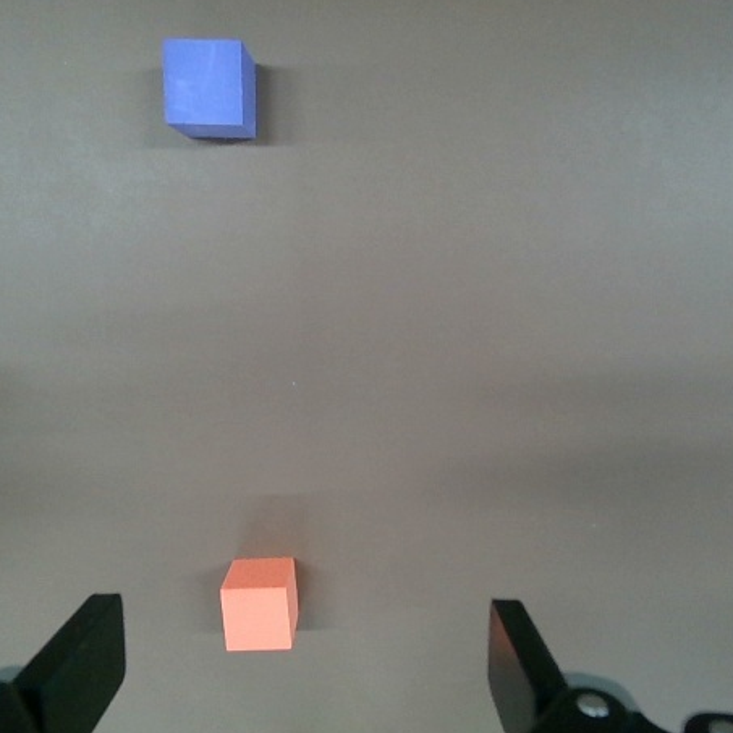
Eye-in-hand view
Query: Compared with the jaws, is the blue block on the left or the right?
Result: left
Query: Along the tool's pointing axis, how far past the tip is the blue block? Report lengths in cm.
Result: 33.6
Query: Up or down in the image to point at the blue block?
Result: up
